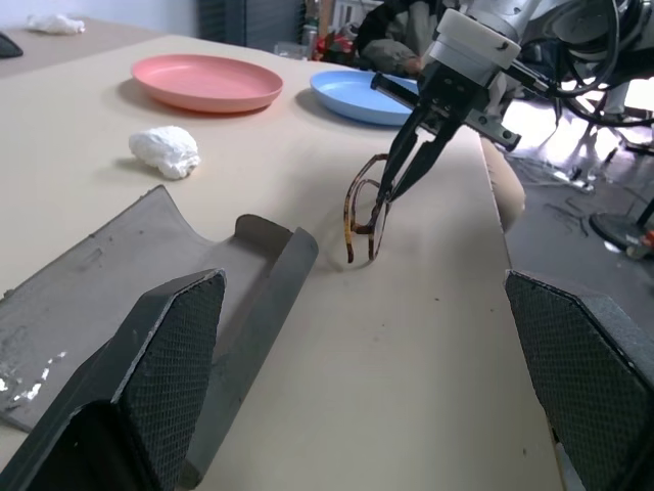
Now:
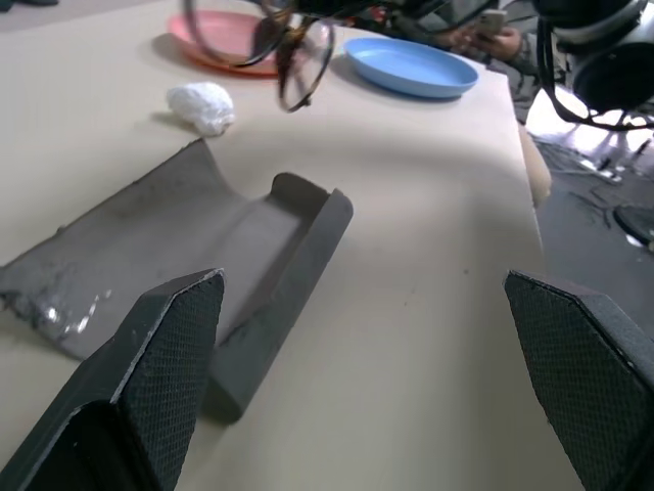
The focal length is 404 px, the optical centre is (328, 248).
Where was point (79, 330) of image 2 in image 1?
[30, 398]
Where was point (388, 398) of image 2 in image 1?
[359, 444]
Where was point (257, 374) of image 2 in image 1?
[216, 433]
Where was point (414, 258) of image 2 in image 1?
[383, 291]
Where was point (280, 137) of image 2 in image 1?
[246, 176]
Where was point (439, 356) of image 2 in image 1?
[411, 393]
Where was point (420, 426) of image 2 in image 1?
[393, 472]
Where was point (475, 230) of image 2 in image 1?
[444, 257]
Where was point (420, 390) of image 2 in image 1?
[392, 432]
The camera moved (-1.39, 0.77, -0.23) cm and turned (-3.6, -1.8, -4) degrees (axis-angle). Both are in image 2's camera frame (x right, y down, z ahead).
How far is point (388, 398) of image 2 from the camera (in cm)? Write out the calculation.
Same point in image 1: (359, 444)
Lens distortion: small
Corrected for the turn = (359, 444) rotated by (3.6, 1.8, 4) degrees = (358, 416)
Shift in x = 358 - 388 = -30 px
Pixels from centre = 358 - 328 = 30 px
Depth = (focal length · move right - pixels from centre · move ahead) / shift = (404 · (-1.39) - 30 · (-0.23)) / (-30) = (-561.56 - (-6.9)) / (-30) = -554.66 / (-30) = 18.5 cm
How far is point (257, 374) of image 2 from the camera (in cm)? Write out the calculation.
Same point in image 1: (216, 433)
Lens distortion: small
Corrected for the turn = (216, 433) rotated by (3.6, 1.8, 4) degrees = (221, 394)
Shift in x = 221 - 257 = -36 px
Pixels from centre = 221 - 328 = -107 px
Depth = (focal length · move right - pixels from centre · move ahead) / shift = (404 · (-1.39) - (-107) · (-0.23)) / (-36) = (-561.56 - 24.61) / (-36) = -586.17 / (-36) = 16.3 cm
